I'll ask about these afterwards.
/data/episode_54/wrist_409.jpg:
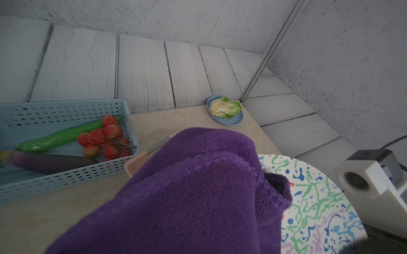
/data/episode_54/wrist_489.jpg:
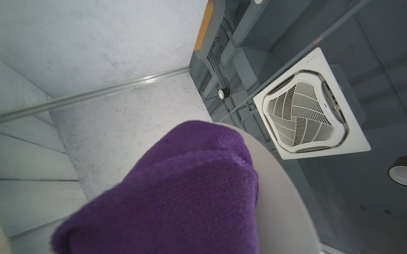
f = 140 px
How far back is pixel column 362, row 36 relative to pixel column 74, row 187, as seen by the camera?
62.7 centimeters.
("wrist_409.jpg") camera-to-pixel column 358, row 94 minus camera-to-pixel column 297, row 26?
-9.8 centimeters.
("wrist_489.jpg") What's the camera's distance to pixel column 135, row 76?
72.8 centimeters.
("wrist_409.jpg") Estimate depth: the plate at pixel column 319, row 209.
16.0 centimeters.
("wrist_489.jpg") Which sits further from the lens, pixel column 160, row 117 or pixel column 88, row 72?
Pixel column 160, row 117.
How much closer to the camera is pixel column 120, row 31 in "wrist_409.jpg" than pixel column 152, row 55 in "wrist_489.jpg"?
18.9 centimeters.
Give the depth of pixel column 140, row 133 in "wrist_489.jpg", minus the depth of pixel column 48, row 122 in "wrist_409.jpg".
36.0 centimeters.
